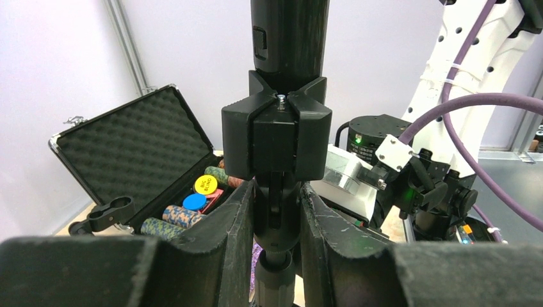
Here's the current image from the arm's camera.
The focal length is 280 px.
### depth from camera for the spot at pixel [494, 207]
Report lengths in centimetres. Return JSON.
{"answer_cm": 53.9}

### Report the depth value at the spot at pixel [70, 246]. Report lengths in centimetres. Return JSON.
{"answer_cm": 3.3}

### Give the depth of the spot at pixel [526, 93] relative to the camera. Report lengths in centimetres. Return JSON.
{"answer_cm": 63.3}

### Estimate the camera's range to the spot at pixel [43, 101]. Report lengths in centimetres. Return JSON.
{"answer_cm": 58.7}

### What distance is there between the spot at pixel [317, 75] and the spot at pixel [70, 130]? Report lengths in centimetres. Return JSON.
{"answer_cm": 52.2}

### which is nearer, the spot at pixel [317, 75] or the spot at pixel [530, 174]
Return JSON.
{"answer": "spot at pixel [317, 75]"}

